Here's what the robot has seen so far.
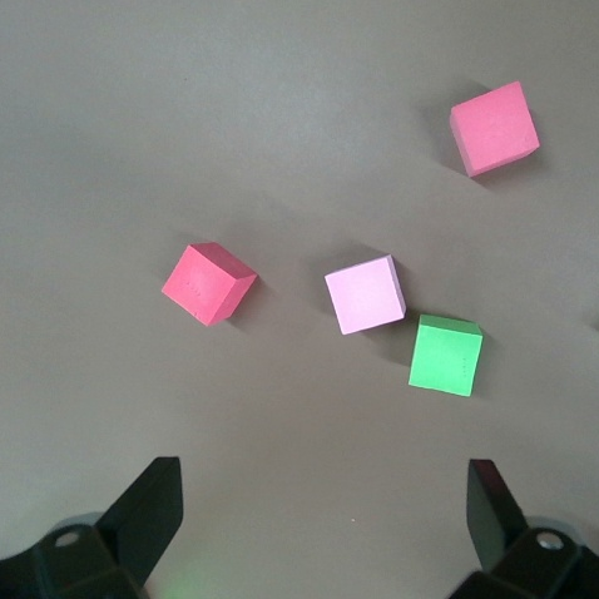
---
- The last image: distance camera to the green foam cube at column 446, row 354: 46.2 cm
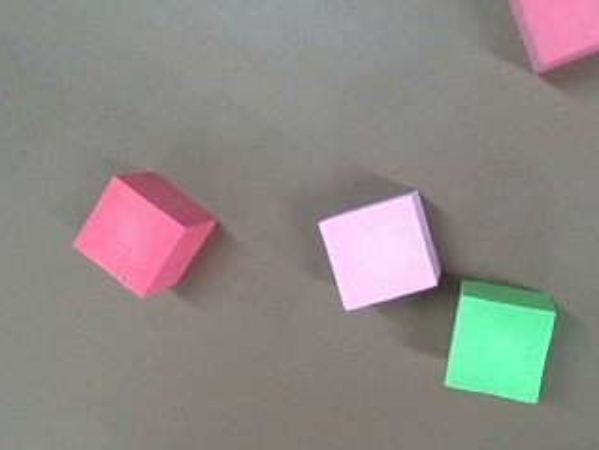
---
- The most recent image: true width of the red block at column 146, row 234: 8.0 cm
